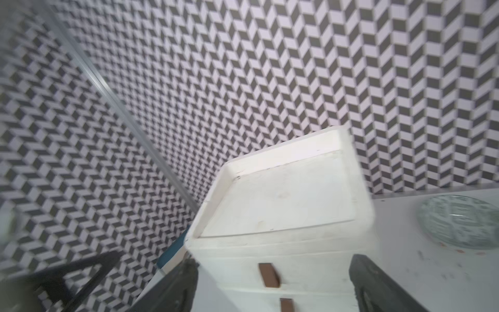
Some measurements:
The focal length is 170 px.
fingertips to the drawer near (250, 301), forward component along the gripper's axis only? Along where the gripper points, the separation between its tips and the drawer near (250, 301) is 10.4 cm.
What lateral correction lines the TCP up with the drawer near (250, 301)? The left/right gap between the gripper fingers and the drawer near (250, 301) measures 2.1 cm to the left.
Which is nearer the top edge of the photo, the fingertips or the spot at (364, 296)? The fingertips are nearer the top of the photo than the spot at (364, 296).
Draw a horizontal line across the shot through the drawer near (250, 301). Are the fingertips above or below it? In the shot, the fingertips are above the drawer near (250, 301).
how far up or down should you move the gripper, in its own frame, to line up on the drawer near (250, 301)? In the gripper frame, the vertical correction needed to align with the drawer near (250, 301) is 24.3 cm down.
